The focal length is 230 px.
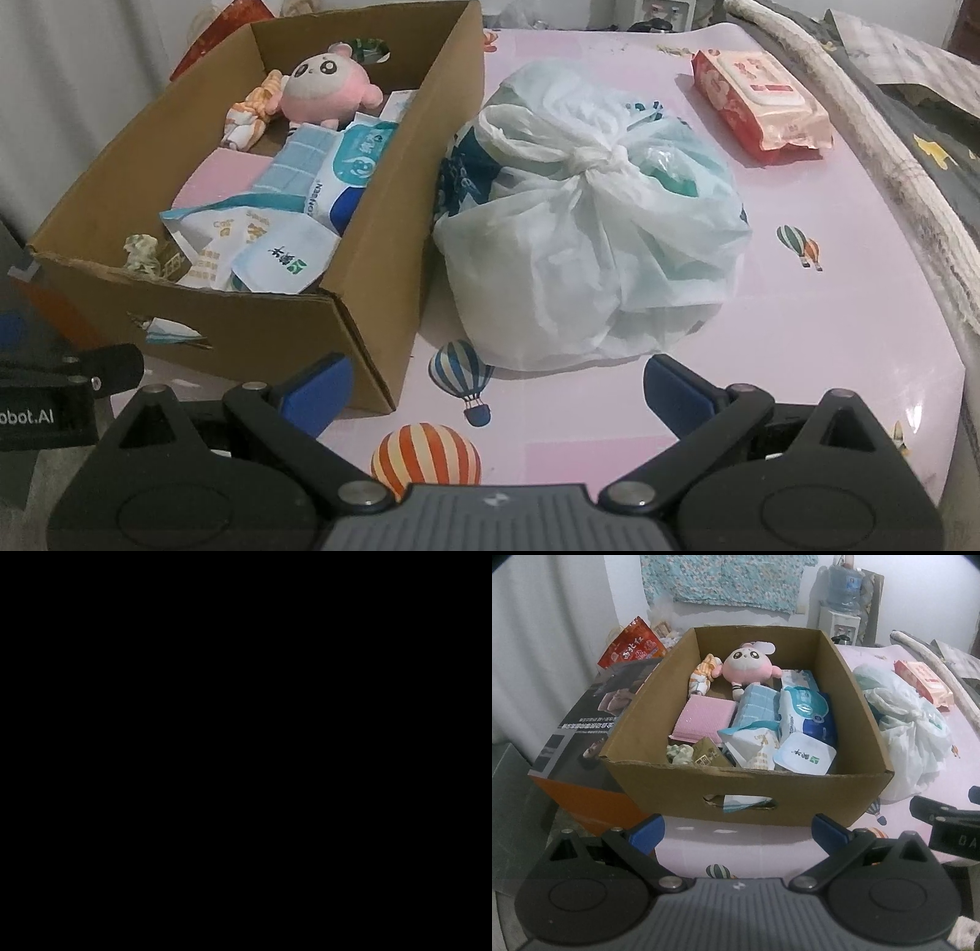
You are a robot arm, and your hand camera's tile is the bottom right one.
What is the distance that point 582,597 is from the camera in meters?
0.87

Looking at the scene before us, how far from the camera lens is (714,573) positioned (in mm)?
1289

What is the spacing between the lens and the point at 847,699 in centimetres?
28.2

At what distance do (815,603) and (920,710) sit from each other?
71.21 inches

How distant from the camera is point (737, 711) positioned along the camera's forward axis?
0.40m

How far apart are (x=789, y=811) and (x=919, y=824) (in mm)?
212

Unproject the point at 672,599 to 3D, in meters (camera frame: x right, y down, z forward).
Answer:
(-0.530, -1.307, 1.426)

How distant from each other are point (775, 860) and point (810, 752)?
5.25 inches

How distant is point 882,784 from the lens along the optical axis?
18.0 cm

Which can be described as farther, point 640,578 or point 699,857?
point 640,578

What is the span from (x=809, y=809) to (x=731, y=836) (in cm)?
10.0

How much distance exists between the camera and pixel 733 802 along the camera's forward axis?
0.23m

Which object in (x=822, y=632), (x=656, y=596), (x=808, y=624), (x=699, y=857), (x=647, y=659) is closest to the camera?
(x=699, y=857)

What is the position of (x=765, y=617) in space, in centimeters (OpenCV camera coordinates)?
(22.9, -121.6, 162.2)

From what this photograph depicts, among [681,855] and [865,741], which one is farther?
[681,855]

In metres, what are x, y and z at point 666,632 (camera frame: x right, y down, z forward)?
(-0.583, -1.051, 1.558)

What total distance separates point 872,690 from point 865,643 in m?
1.87

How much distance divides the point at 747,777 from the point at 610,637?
4.763 ft

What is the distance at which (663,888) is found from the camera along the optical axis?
0.185ft

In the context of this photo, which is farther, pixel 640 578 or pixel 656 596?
pixel 656 596

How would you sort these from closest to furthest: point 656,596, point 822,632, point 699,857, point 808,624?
point 699,857 < point 822,632 < point 656,596 < point 808,624

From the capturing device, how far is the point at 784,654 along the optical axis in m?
0.46

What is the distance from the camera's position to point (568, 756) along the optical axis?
43.8 centimetres
